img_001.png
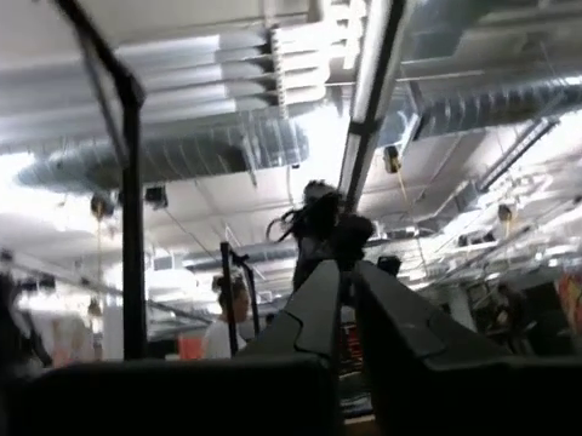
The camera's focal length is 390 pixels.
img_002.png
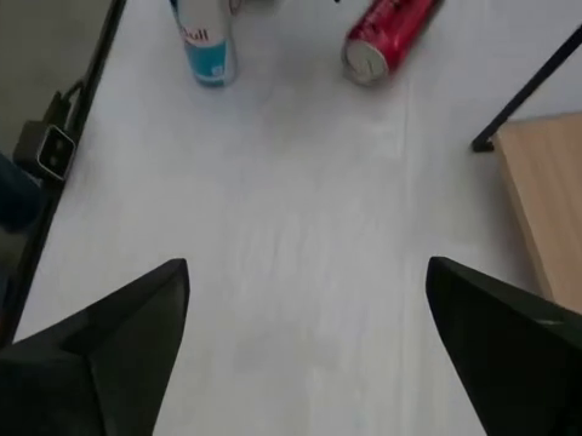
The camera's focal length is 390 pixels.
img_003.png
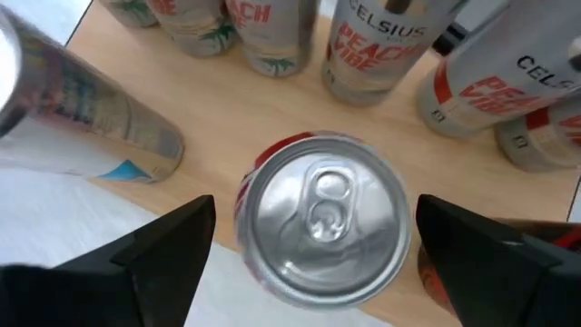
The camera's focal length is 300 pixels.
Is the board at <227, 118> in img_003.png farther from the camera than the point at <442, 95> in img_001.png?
no

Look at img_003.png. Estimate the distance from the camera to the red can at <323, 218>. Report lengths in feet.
0.3

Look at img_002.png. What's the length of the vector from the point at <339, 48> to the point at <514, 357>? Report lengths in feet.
1.4

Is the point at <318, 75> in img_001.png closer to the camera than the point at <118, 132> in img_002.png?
no

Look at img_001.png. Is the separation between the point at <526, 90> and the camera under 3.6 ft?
no

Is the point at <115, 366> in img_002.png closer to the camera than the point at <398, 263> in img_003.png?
yes

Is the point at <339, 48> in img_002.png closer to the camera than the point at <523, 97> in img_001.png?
yes

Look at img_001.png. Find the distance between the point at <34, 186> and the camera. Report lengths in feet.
8.2

